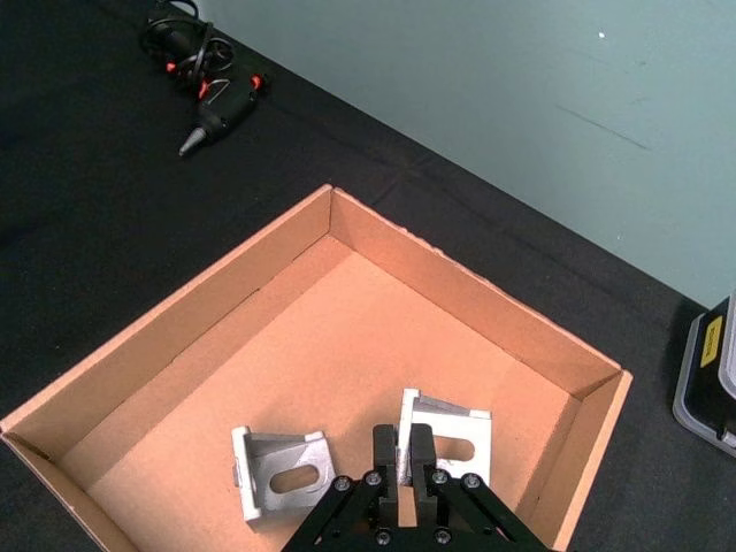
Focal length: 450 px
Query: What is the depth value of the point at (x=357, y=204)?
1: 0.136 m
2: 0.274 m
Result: 2
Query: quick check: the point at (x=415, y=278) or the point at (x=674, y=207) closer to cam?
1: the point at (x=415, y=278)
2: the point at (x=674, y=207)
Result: 1
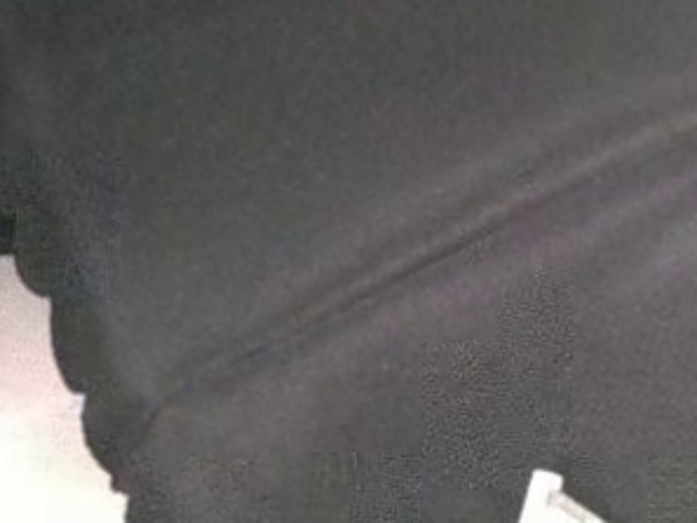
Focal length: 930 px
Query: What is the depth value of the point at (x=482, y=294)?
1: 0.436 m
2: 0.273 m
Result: 2
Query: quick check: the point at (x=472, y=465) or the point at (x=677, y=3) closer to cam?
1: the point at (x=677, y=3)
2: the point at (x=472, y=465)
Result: 2
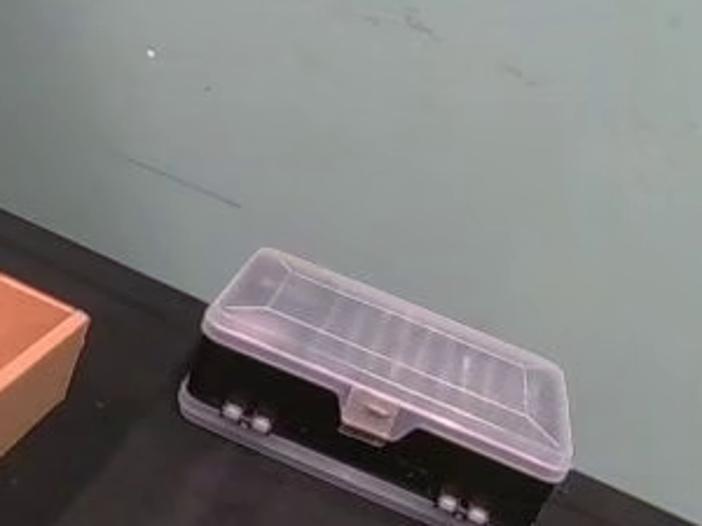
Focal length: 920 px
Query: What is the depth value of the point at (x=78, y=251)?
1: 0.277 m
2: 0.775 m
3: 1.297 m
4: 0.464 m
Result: 4
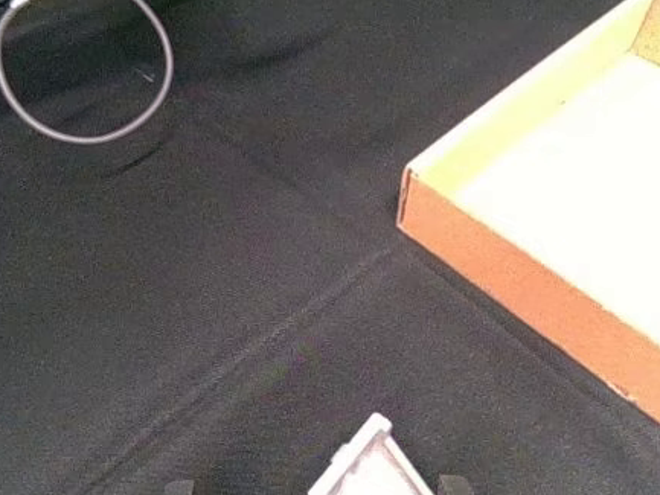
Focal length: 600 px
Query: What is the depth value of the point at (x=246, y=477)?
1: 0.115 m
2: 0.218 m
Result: 2
